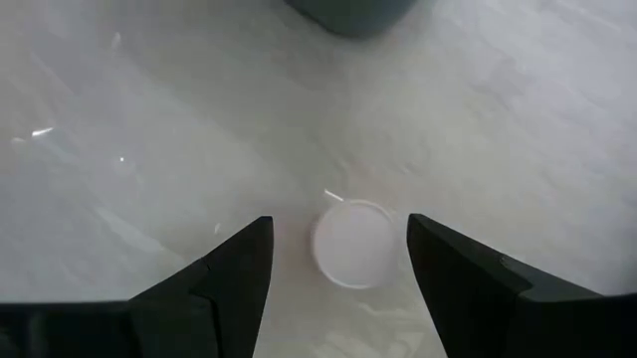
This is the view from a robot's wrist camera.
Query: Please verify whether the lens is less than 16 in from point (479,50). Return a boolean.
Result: true
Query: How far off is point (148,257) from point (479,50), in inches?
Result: 7.7 in
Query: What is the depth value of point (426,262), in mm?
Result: 93 mm
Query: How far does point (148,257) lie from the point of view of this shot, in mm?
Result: 148 mm
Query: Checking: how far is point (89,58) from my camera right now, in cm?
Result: 16.3 cm
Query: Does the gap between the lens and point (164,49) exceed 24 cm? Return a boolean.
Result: false
